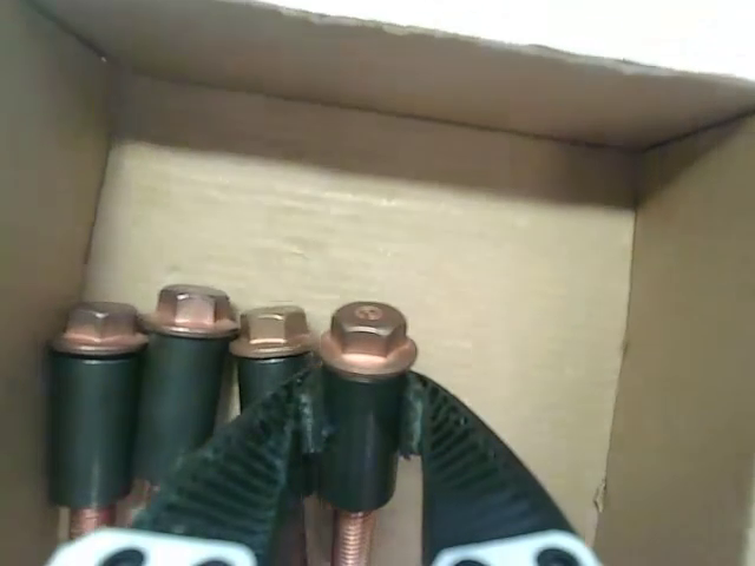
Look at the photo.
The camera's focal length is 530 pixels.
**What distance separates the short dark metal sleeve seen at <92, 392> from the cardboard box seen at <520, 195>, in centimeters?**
11.8 cm.

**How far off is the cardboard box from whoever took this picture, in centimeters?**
14.8 cm.

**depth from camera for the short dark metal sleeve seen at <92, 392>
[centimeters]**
12.0 cm.

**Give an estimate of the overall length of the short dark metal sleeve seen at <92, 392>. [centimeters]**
3.4 cm.

